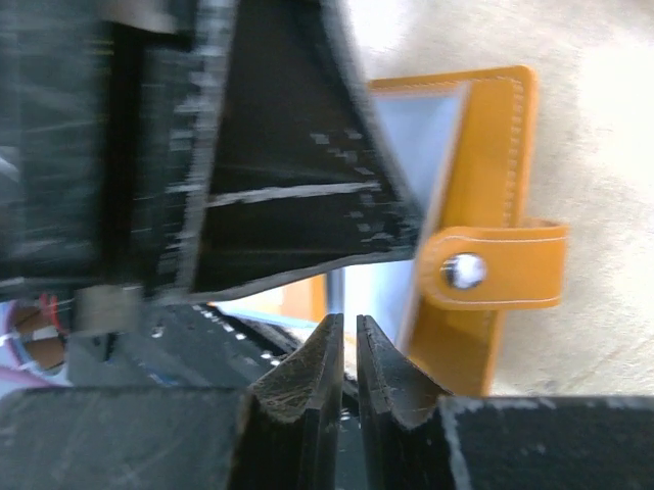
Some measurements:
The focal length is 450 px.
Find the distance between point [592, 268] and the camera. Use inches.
5.3 inches
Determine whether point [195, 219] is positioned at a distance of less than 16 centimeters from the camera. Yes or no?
yes
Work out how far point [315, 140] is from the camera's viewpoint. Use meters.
0.102 meters
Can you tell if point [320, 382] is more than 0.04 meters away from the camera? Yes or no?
yes
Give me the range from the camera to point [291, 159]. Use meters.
0.101 meters
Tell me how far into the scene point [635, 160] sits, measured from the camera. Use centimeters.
12.4 centimeters
